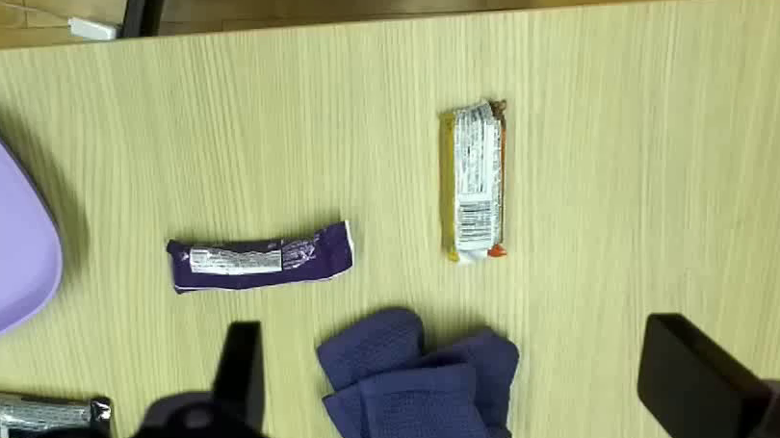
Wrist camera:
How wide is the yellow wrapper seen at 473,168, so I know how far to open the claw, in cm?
about 4.7 cm

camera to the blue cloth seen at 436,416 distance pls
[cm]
about 53.5 cm

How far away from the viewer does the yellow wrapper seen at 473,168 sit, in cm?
about 52.4 cm

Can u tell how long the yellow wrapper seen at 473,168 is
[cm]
about 12.0 cm

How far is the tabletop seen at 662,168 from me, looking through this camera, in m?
about 0.553 m

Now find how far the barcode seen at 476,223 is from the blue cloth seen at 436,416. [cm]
about 15.0 cm

